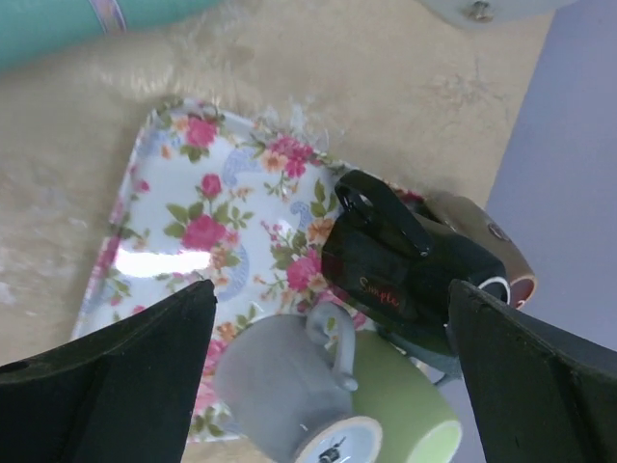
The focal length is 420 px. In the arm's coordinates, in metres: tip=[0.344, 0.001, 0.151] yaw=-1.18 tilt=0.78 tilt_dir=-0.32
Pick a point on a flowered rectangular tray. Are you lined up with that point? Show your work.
Flowered rectangular tray: pixel (198, 202)
Going straight down, the gripper lands at: (213, 234)
Error right in the picture ≈ -0.008 m
Error up in the picture ≈ 0.022 m
Picture right, in the arm's axes = (cos(yaw), sin(yaw)) = (cos(-1.18), sin(-1.18)) = (0.381, -0.925)
Picture up, in the arm's axes = (-sin(yaw), cos(yaw)) = (0.925, 0.381)
Move = error right * picture right + error up * picture up = -0.008 * (0.381, -0.925) + 0.022 * (0.925, 0.381) = (0.017, 0.016) m
Target = tip + move = (0.344, 0.001) + (0.017, 0.016) = (0.361, 0.017) m
Length of the move = sqrt(0.017^2 + 0.016^2) = 0.023 m
Lined up (within 0.02 m)? 0.023 >= 0.02, so no
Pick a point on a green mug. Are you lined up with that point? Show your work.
Green mug: pixel (401, 416)
Going straight down, the gripper lands at: (213, 234)
Error right in the picture ≈ 0.100 m
Error up in the picture ≈ -0.128 m
Picture right, in the arm's axes = (cos(yaw), sin(yaw)) = (cos(-1.18), sin(-1.18)) = (0.381, -0.925)
Picture up, in the arm's axes = (-sin(yaw), cos(yaw)) = (0.925, 0.381)
Move = error right * picture right + error up * picture up = 0.100 * (0.381, -0.925) + (-0.128) * (0.925, 0.381) = (-0.080, -0.141) m
Target = tip + move = (0.344, 0.001) + (-0.080, -0.141) = (0.264, -0.140) m
Length of the move = sqrt((-0.080)^2 + (-0.141)^2) = 0.162 m
Lined up (within 0.02 m)? 0.162 >= 0.02, so no
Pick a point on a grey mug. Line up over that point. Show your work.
Grey mug: pixel (280, 376)
Going straight down, the gripper lands at: (213, 234)
Error right in the picture ≈ 0.024 m
Error up in the picture ≈ -0.087 m
Picture right, in the arm's axes = (cos(yaw), sin(yaw)) = (cos(-1.18), sin(-1.18)) = (0.381, -0.925)
Picture up, in the arm's axes = (-sin(yaw), cos(yaw)) = (0.925, 0.381)
Move = error right * picture right + error up * picture up = 0.024 * (0.381, -0.925) + (-0.087) * (0.925, 0.381) = (-0.071, -0.055) m
Target = tip + move = (0.344, 0.001) + (-0.071, -0.055) = (0.273, -0.054) m
Length of the move = sqrt((-0.071)^2 + (-0.055)^2) = 0.090 m
Lined up before moving (within 0.02 m)? 0.090 >= 0.02, so no
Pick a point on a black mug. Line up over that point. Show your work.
Black mug: pixel (401, 265)
Going straight down, the gripper lands at: (213, 234)
Error right in the picture ≈ 0.094 m
Error up in the picture ≈ -0.018 m
Picture right, in the arm's axes = (cos(yaw), sin(yaw)) = (cos(-1.18), sin(-1.18)) = (0.381, -0.925)
Picture up, in the arm's axes = (-sin(yaw), cos(yaw)) = (0.925, 0.381)
Move = error right * picture right + error up * picture up = 0.094 * (0.381, -0.925) + (-0.018) * (0.925, 0.381) = (0.019, -0.094) m
Target = tip + move = (0.344, 0.001) + (0.019, -0.094) = (0.363, -0.093) m
Length of the move = sqrt(0.019^2 + (-0.094)^2) = 0.096 m
Lined up before moving (within 0.02 m)? 0.096 >= 0.02, so no
